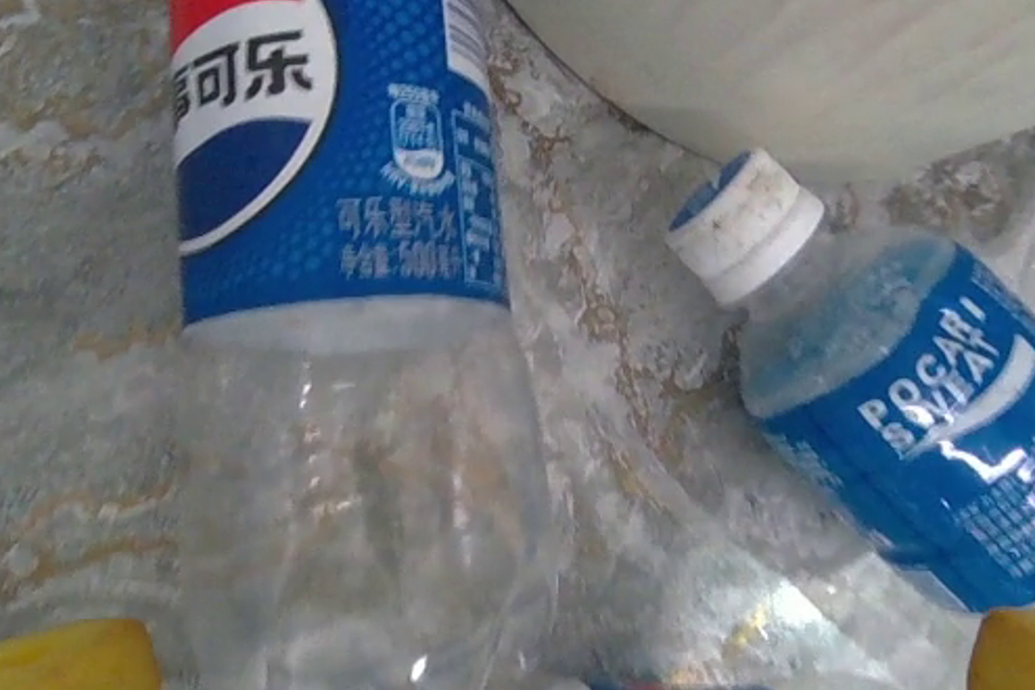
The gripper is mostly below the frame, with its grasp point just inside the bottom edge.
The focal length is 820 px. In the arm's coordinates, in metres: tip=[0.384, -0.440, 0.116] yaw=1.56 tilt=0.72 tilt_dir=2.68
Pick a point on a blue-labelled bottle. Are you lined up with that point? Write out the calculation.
Blue-labelled bottle: pixel (902, 377)
Going straight down, the gripper lands at: (410, 589)
Gap right in the picture ≈ 0.089 m
Gap up in the picture ≈ 0.043 m
Picture right, in the arm's axes = (cos(yaw), sin(yaw)) = (cos(1.56), sin(1.56)) = (0.011, 1.000)
Picture up, in the arm's axes = (-sin(yaw), cos(yaw)) = (-1.000, 0.011)
Move = gap right × picture right + gap up × picture up = 0.089 × (0.011, 1.000) + 0.043 × (-1.000, 0.011) = (-0.042, 0.089) m
Target = tip + move = (0.384, -0.440) + (-0.042, 0.089) = (0.342, -0.351) m
Distance to move = √((-0.042)² + 0.089²) = 0.098 m
Lined up (within 0.02 m)? 0.098 ≥ 0.02, so no
